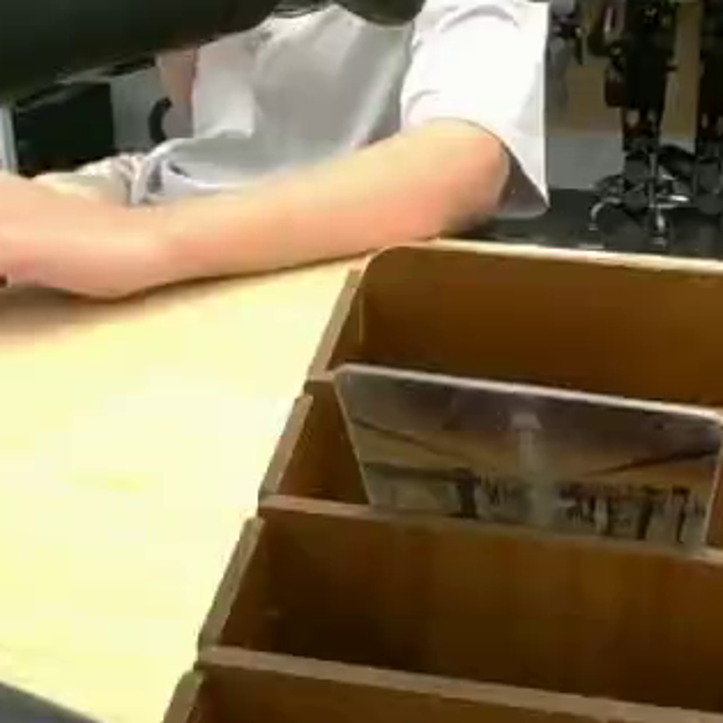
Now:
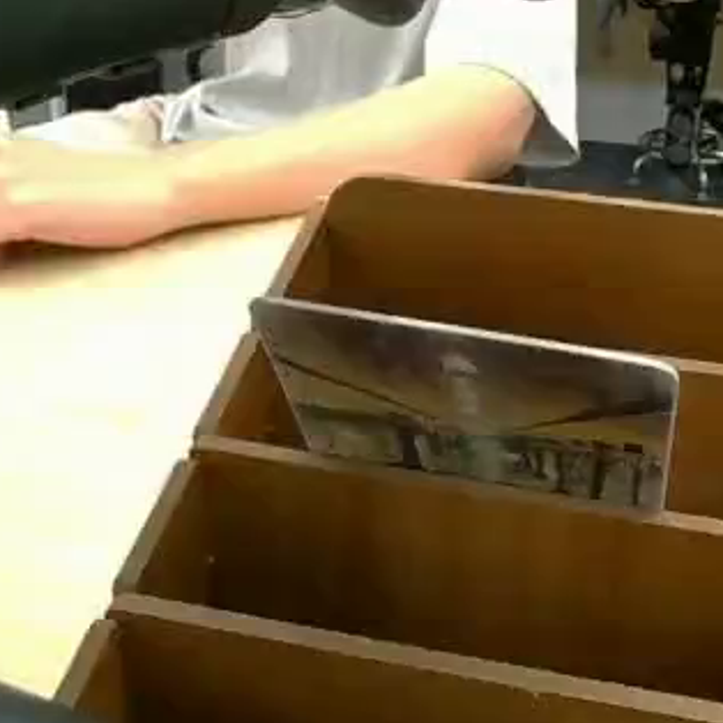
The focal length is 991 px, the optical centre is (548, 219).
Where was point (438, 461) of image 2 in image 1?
[495, 510]
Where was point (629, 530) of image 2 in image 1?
[673, 567]
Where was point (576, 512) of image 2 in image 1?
[625, 552]
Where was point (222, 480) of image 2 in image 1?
[287, 536]
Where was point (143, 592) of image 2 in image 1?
[228, 645]
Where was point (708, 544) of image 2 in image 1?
out of view
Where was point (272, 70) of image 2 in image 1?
[240, 129]
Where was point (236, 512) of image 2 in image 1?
[302, 566]
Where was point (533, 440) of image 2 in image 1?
[586, 488]
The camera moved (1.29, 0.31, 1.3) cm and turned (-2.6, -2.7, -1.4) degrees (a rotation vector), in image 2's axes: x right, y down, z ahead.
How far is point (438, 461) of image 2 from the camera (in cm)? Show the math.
In image 1: (495, 510)
Lens distortion: small
Without the rotation = (495, 510) rotated by (2.6, 2.7, 1.4) degrees = (536, 461)
Shift in x = 536 - 438 = 98 px
Pixels from centre = 536 - 548 = -12 px
Depth = (focal length * move right - pixels from centre * move ahead) / shift = (991 * 1.29 - (-12) * 1.3) / 98 = (1278.39 - (-15.6)) / 98 = 1293.99 / 98 = 13.2 cm
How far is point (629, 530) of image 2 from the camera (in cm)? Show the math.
In image 1: (673, 567)
Lens distortion: small
Without the rotation = (673, 567) rotated by (2.6, 2.7, 1.4) degrees = (711, 523)
Shift in x = 711 - 629 = 82 px
Pixels from centre = 711 - 548 = 163 px
Depth = (focal length * move right - pixels from centre * move ahead) / shift = (991 * 1.29 - 163 * 1.3) / 82 = (1278.39 - 211.9) / 82 = 1066.49 / 82 = 13.0 cm
